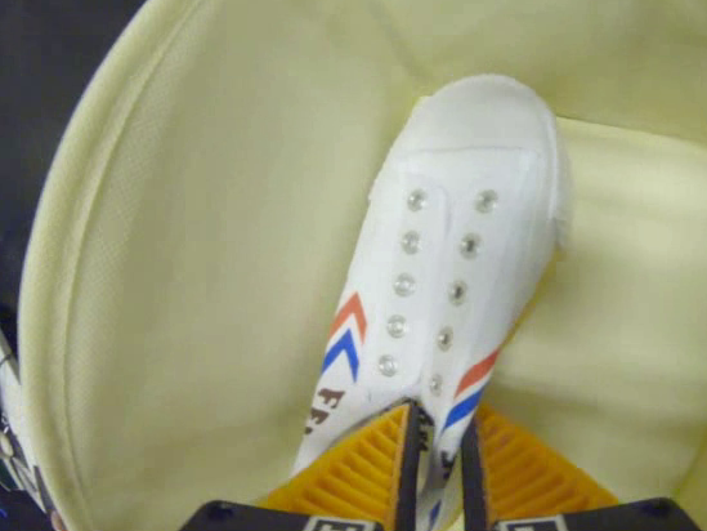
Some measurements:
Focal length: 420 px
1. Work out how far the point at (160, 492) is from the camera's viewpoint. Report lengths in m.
Approximately 0.117 m
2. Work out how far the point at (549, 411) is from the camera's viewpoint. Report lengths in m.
Approximately 0.165 m
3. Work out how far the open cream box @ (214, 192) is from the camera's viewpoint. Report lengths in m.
Approximately 0.114 m
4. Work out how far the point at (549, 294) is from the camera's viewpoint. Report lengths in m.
Approximately 0.176 m
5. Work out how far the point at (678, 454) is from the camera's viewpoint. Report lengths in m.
Approximately 0.130 m
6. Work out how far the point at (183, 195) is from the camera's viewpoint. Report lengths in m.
Approximately 0.105 m
